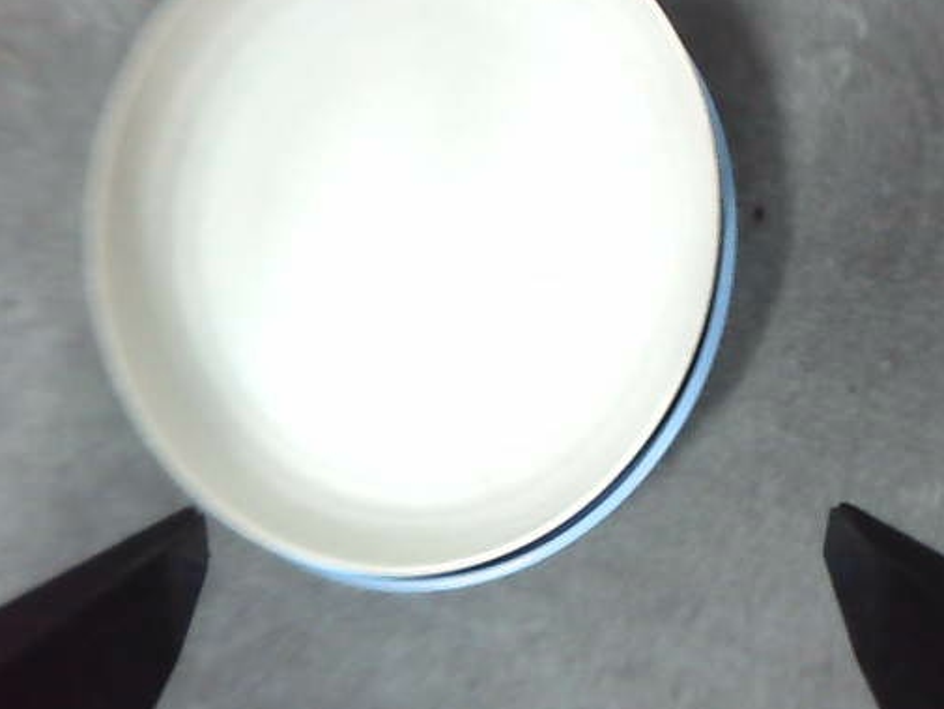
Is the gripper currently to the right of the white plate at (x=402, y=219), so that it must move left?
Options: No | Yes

Yes

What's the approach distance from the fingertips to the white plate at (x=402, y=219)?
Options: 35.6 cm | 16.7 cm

16.7 cm

